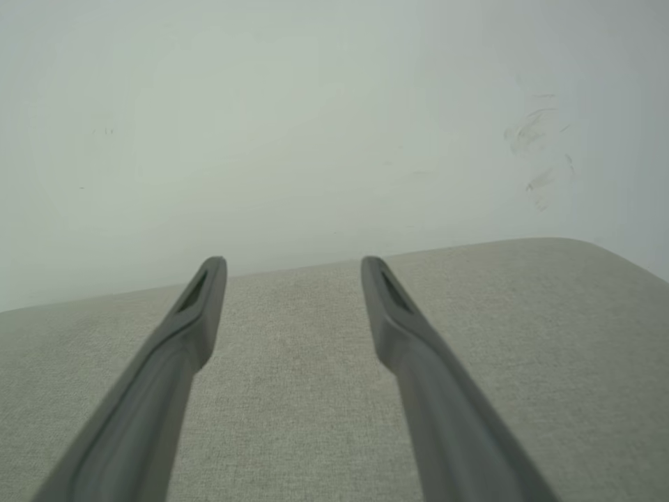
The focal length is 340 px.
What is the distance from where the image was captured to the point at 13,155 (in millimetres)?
586

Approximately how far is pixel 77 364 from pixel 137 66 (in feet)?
1.63

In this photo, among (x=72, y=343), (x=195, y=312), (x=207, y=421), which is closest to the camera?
(x=195, y=312)

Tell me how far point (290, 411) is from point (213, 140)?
0.50 meters

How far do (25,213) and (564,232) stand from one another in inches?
43.53

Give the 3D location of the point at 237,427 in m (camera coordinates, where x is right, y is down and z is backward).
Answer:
(-0.076, 0.139, -0.259)

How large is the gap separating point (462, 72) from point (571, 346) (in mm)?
459

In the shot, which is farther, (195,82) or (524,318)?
(195,82)

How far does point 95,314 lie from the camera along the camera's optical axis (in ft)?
1.50

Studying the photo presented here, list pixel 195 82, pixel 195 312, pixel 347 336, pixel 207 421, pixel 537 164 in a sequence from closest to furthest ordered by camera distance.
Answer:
pixel 195 312 < pixel 207 421 < pixel 347 336 < pixel 195 82 < pixel 537 164

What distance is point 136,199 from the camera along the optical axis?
0.63 m

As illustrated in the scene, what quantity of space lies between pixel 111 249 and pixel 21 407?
0.45 m

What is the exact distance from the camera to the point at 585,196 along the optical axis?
670 mm

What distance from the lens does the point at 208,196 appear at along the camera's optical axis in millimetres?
637

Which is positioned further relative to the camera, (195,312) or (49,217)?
(49,217)

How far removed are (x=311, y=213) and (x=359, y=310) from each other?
32.0 centimetres

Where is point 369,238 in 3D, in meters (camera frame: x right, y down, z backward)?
(0.068, -0.026, -0.686)

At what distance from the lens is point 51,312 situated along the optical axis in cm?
49.0

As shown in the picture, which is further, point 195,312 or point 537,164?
point 537,164

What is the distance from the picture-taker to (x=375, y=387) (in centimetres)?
28.4

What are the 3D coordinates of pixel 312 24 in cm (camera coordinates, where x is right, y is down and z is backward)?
(-3.5, -36.5, -53.5)

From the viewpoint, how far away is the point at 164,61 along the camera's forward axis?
0.54 metres

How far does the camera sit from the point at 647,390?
0.27 m
